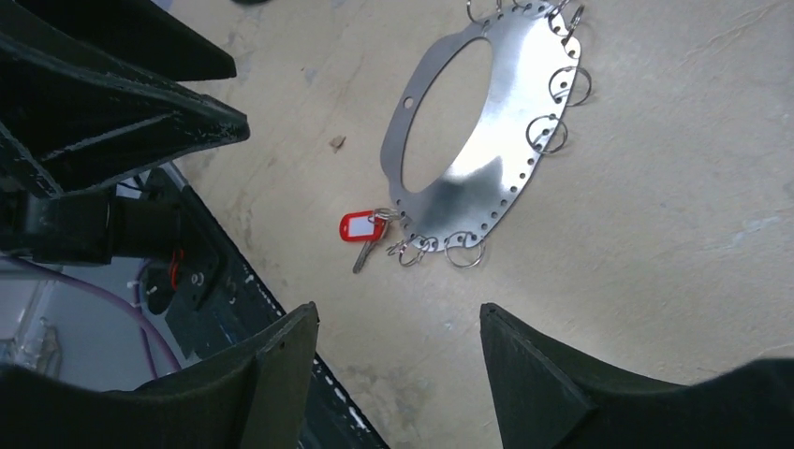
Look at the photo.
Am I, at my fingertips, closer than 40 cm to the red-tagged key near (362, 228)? Yes
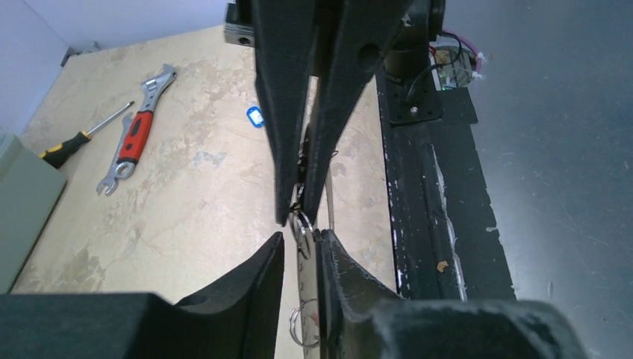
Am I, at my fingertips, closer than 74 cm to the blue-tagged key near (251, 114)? Yes
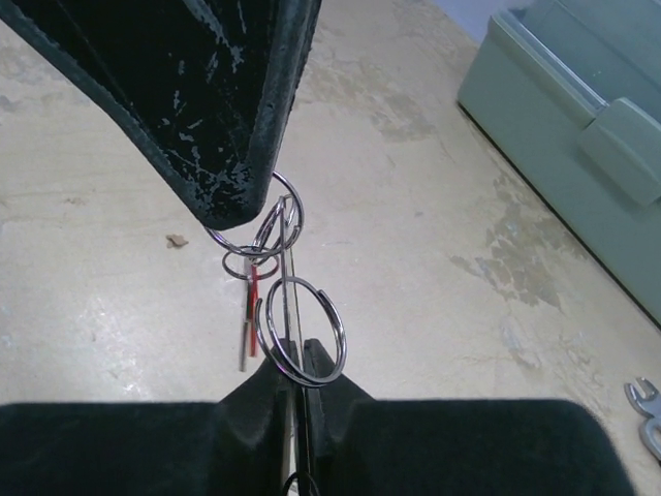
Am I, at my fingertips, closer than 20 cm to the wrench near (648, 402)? No
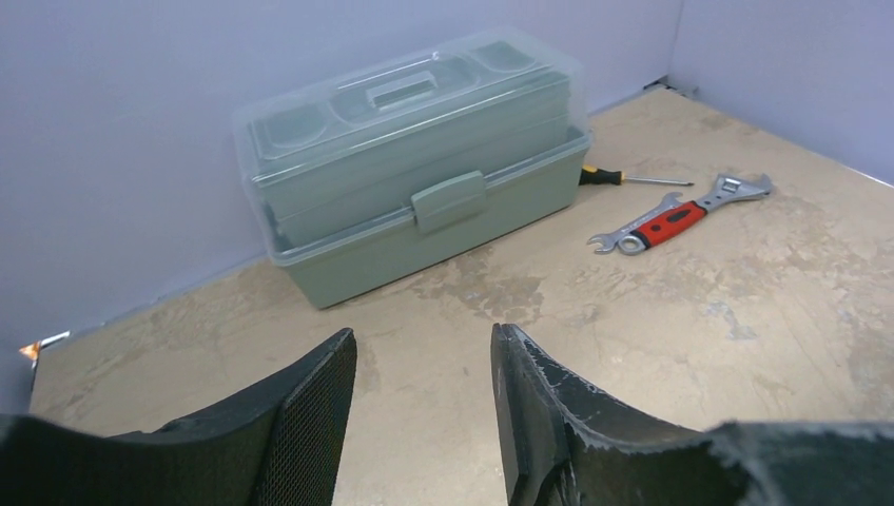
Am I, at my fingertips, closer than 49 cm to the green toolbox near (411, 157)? Yes
